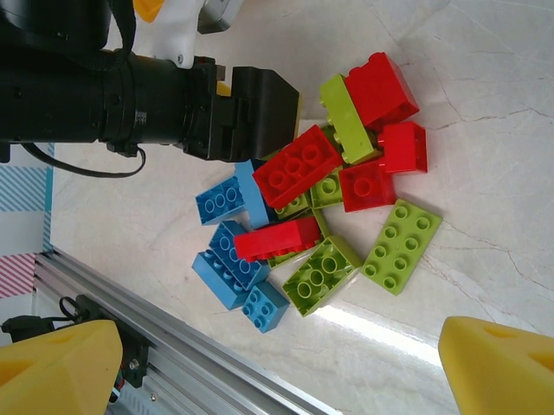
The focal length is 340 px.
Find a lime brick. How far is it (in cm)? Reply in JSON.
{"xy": [410, 226], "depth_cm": 23.6}
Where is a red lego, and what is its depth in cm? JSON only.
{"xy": [310, 157], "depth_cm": 25.5}
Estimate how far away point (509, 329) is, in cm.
7.9
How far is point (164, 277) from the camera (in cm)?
42.2
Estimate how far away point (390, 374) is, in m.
0.253
